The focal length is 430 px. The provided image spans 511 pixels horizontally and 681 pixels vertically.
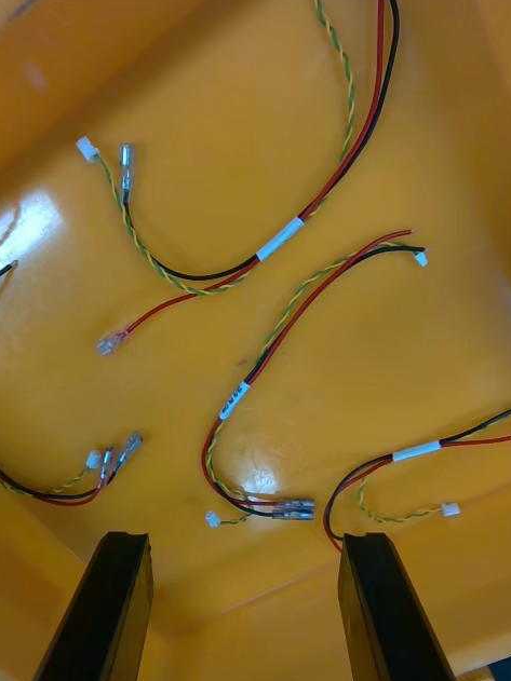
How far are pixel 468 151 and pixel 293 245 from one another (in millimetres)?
78

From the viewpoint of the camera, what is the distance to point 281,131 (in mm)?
163

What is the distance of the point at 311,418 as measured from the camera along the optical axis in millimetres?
214

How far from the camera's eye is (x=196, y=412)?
0.693 feet

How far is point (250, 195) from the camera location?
6.78 inches

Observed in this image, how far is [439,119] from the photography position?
164 mm

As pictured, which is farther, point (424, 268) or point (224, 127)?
point (424, 268)

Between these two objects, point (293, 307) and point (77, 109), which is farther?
point (293, 307)

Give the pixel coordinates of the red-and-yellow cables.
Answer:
[278,242]

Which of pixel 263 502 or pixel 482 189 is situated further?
pixel 263 502

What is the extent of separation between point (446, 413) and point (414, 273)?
0.252 ft

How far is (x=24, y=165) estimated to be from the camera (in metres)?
0.17

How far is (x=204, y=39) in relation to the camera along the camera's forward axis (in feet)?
0.49

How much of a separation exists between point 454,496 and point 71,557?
0.728 feet

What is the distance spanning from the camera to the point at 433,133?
166 millimetres

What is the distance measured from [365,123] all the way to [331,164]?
1.9 centimetres

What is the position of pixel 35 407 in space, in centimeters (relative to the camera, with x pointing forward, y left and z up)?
(20.8, 10.9, -3.3)

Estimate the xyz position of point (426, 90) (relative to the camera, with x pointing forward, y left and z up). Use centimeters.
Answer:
(16.0, -6.4, 9.4)
